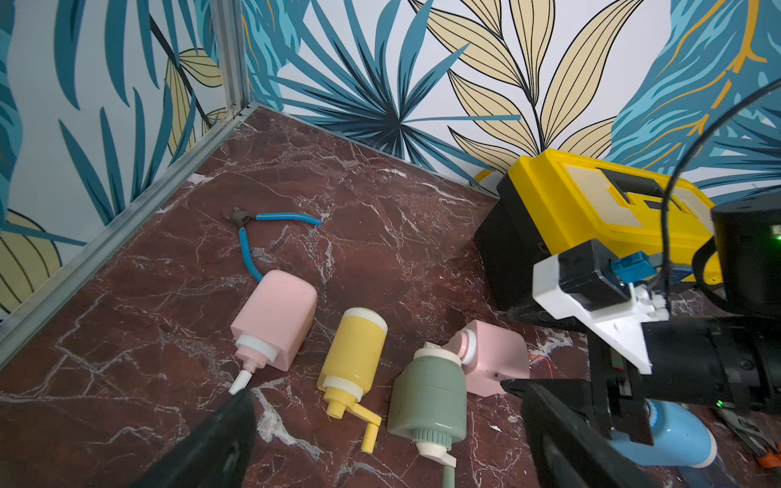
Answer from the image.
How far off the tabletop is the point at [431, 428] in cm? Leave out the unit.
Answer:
7.9
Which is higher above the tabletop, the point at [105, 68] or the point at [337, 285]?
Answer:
point at [105, 68]
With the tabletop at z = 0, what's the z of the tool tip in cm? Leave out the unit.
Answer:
22.5
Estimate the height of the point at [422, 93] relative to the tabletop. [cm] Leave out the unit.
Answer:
11.6
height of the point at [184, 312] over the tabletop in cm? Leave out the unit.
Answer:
0.0
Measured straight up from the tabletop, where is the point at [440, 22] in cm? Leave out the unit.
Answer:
21.5
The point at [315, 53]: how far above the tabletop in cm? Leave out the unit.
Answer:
10.7
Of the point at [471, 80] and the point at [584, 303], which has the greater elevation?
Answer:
point at [584, 303]
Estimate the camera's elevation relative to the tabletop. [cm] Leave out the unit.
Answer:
32.7
